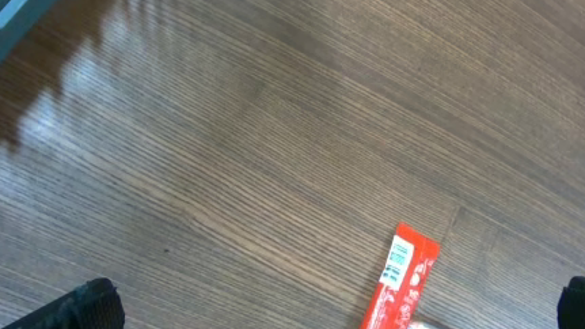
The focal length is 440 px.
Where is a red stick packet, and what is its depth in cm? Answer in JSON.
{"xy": [413, 254], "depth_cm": 29.9}
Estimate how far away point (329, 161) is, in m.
0.295
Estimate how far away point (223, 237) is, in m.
0.267
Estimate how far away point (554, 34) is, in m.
0.378
